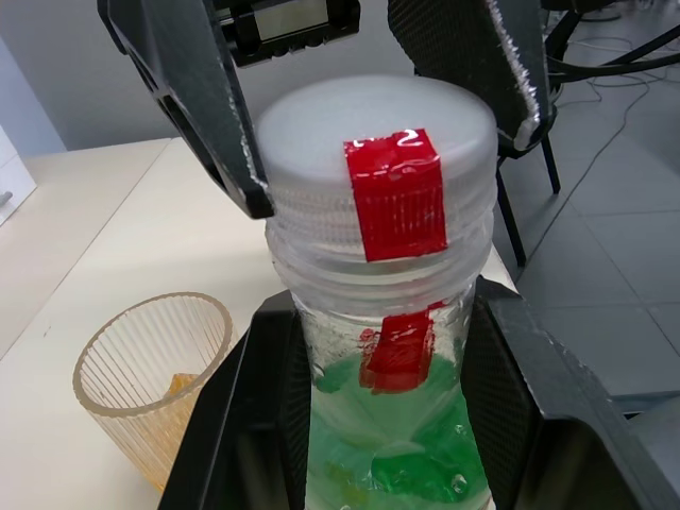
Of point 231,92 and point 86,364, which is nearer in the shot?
point 231,92

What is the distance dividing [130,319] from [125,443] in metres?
0.06

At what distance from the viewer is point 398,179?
5.3 centimetres

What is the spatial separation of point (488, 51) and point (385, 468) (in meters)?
0.08

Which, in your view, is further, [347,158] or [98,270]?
[98,270]

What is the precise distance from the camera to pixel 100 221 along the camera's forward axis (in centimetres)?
47.6

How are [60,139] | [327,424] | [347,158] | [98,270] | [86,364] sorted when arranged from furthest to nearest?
[60,139], [98,270], [86,364], [327,424], [347,158]

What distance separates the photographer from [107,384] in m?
0.19

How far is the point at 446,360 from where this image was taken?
76mm

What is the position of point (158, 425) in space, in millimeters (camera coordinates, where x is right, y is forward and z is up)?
(-72, 169, -69)

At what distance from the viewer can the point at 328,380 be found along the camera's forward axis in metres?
0.08

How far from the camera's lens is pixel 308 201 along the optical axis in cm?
5.6

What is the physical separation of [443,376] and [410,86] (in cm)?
5.1

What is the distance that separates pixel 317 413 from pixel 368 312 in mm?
36

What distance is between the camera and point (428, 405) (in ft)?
0.27

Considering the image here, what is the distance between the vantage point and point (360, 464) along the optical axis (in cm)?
9.0

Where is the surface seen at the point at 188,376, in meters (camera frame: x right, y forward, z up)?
(-0.084, 0.236, -0.069)

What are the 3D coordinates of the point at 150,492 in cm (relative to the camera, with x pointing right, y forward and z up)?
(-10.4, 23.1, -13.2)

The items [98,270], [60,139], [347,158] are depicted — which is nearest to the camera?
[347,158]

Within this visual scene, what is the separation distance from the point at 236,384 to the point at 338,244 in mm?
26

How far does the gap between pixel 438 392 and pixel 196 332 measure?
0.17 metres

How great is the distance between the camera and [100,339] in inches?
7.83

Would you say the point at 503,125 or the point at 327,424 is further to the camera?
the point at 327,424
